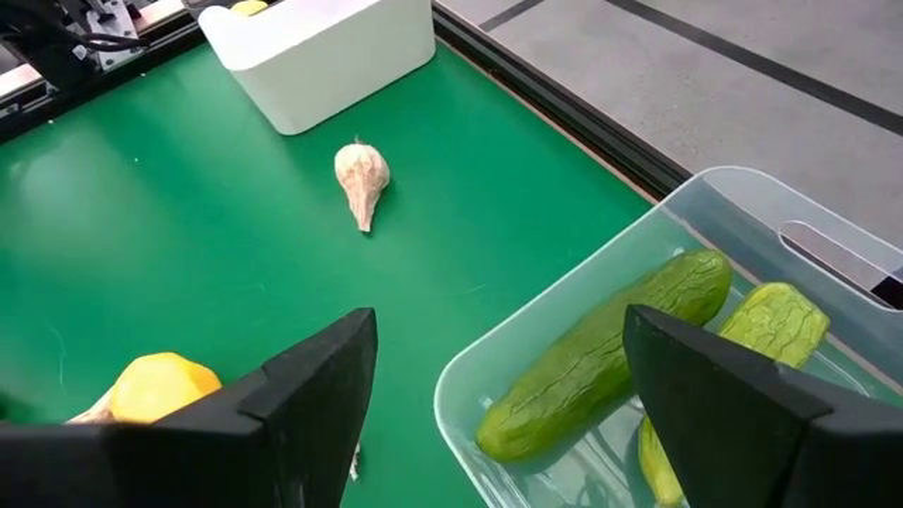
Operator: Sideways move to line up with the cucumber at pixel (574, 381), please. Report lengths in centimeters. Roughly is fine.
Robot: right: 5
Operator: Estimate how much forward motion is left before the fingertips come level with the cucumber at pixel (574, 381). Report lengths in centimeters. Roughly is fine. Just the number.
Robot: 9
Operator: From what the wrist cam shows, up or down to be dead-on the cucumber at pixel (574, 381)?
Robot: down
